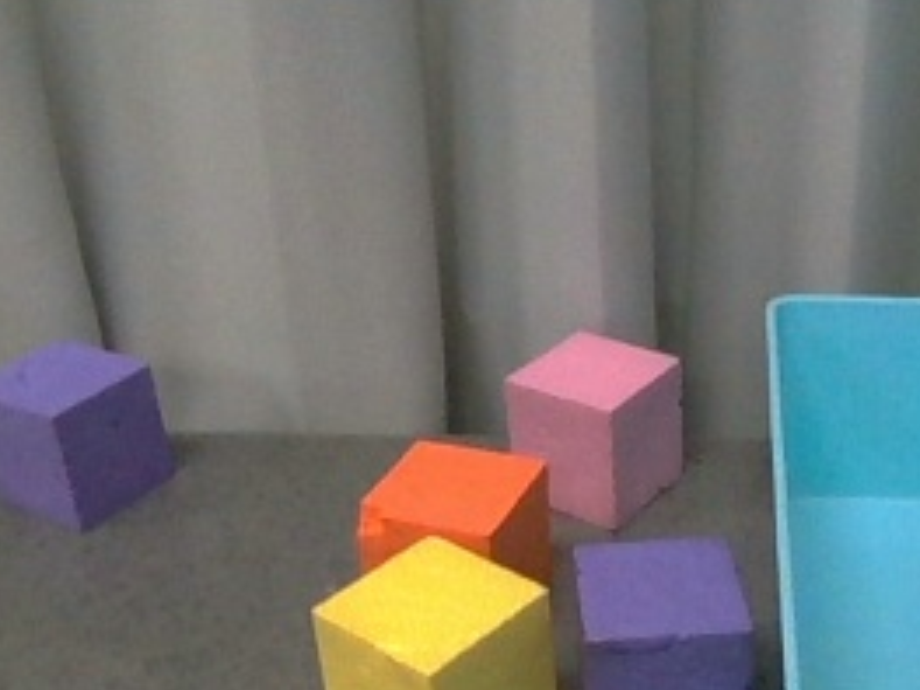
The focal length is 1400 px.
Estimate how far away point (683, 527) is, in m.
0.654
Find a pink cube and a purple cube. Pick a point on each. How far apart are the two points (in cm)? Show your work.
Pink cube: pixel (589, 401), depth ≈ 62.9 cm
Purple cube: pixel (71, 432), depth ≈ 62.8 cm
Difference in the image plane ≈ 23.5 cm
Depth difference = 62.9 − 62.8 = 0.1 cm
Straight-line distance = √(difference in the image plane² + depth difference²) = √(23.5² + 0.1²) = 23.5 cm
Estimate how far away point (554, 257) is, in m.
0.689
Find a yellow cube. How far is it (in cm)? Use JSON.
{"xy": [435, 646], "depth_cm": 46.7}
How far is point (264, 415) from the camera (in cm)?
73.6
